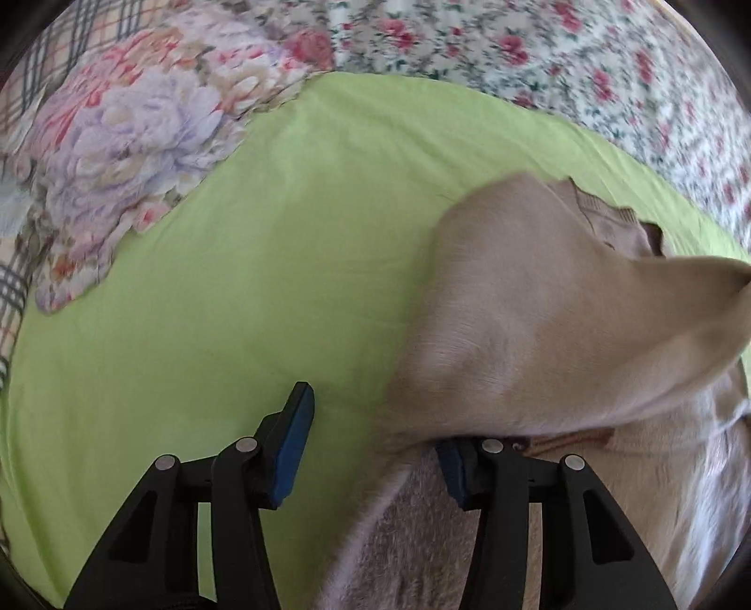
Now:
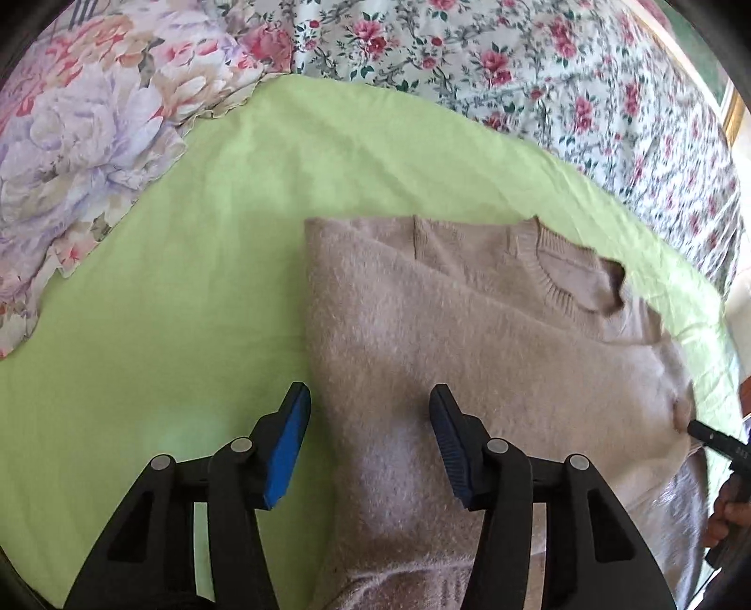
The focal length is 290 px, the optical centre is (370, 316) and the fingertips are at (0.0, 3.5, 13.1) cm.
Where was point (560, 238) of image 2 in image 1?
[594, 198]
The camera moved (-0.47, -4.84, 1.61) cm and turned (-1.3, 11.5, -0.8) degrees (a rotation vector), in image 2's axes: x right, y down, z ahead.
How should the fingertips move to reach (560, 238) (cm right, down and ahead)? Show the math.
Match in image 1: (594, 198)
Lens distortion: too large to triangulate
Estimated depth ≈ 23.3 cm
Right of the camera ≈ 18.5 cm
Down from the camera ≈ -7.7 cm
Offset = (right, down, depth) − fingertips = (18.5, -7.7, 23.3) − (0.0, 3.5, 13.1) = (18.5, -11.2, 10.2) cm
Between the fingers? no
